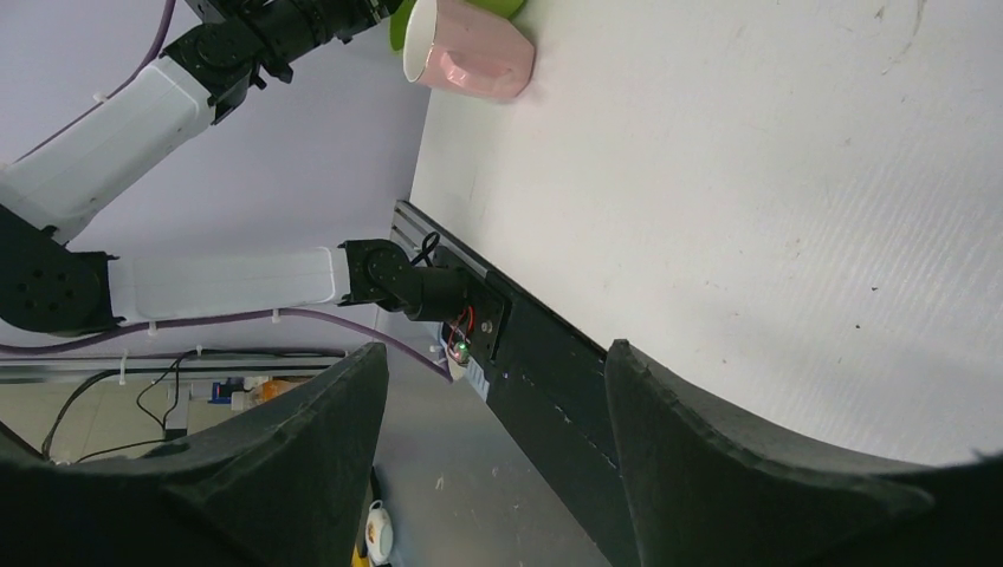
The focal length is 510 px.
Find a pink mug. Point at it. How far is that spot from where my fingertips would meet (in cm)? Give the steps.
Where the fingertips would meet: at (497, 349), depth: about 14.9 cm
Pink mug: at (468, 52), depth: about 45.5 cm
Forward = object depth - fingertip depth = 45.5 - 14.9 = 30.6 cm
Right of the fingertips: about -2.8 cm
Down from the fingertips: about -22.9 cm
Total distance = sqrt(forward^2 + right^2 + down^2) = sqrt(30.6^2 + (-2.8)^2 + (-22.9)^2) = 38.3 cm
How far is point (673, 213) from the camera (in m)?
0.342
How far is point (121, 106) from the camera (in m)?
0.430
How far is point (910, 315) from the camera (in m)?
0.224
